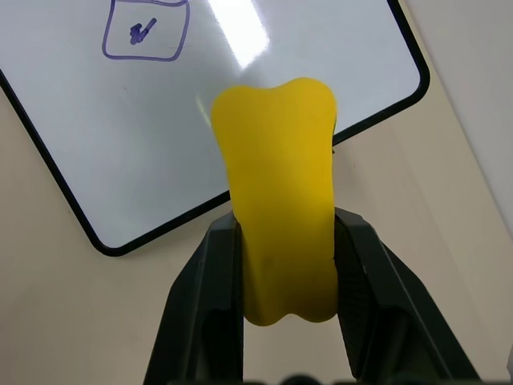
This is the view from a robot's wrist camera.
Quick check: the small yellow block eraser @ <273, 132> wider than 0.046 meters? (Y/N) Answer: N
Which of the two, the whiteboard @ <116, 80> or the small yellow block eraser @ <273, 132>, is further from the camera? Answer: The whiteboard
Can u tell how long the small yellow block eraser @ <273, 132> is
A rough figure will do. Answer: 0.06 meters
